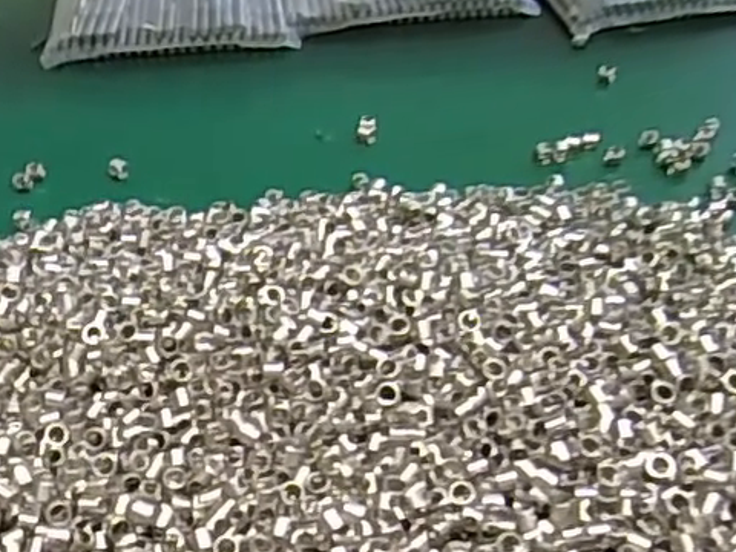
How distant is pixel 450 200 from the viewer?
0.544 m

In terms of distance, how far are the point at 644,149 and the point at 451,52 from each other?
17.5 centimetres

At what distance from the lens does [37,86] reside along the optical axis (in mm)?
671

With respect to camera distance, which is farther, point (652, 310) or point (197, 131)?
point (197, 131)

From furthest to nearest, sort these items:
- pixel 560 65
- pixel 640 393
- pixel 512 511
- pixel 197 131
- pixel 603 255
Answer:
pixel 560 65 > pixel 197 131 > pixel 603 255 > pixel 640 393 > pixel 512 511

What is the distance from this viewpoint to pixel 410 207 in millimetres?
534

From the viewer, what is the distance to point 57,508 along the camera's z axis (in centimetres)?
38.4

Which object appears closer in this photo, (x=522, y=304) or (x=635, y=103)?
(x=522, y=304)

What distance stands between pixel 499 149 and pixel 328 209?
134mm

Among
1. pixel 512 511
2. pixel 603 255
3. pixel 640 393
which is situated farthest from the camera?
pixel 603 255

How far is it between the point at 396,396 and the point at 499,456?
0.166 feet

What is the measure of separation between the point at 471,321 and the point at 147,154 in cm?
27.3

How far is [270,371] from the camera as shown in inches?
16.37

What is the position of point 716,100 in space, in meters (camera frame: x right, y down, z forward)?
(0.229, -0.115, 0.653)

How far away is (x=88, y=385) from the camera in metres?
0.431

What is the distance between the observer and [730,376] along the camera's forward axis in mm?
424

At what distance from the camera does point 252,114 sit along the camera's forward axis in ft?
2.125

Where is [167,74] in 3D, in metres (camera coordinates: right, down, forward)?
(-0.146, -0.146, 0.690)

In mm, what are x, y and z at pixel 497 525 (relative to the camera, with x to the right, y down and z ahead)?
(51, 100, 381)

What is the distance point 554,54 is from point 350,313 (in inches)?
13.95

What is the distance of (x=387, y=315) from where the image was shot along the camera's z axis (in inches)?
17.36

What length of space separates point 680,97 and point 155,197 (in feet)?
1.173

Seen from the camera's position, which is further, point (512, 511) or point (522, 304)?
point (522, 304)
